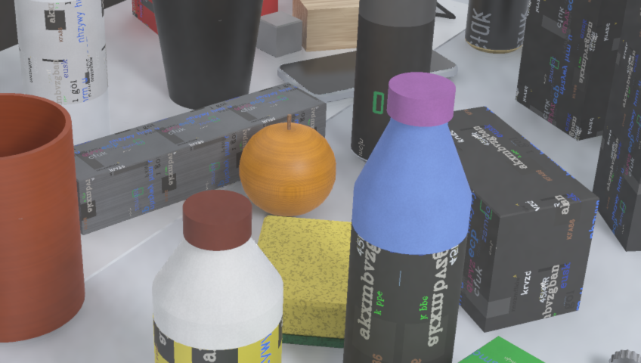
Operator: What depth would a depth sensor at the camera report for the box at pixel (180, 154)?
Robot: 72.5cm
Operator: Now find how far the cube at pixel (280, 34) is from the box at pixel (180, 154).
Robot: 26.0cm
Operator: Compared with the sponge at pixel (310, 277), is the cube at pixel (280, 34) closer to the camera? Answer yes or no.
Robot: no
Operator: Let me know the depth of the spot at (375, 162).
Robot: 50.5cm
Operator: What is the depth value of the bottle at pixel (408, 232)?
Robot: 49.9cm
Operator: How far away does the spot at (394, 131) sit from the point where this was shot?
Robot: 49.7cm
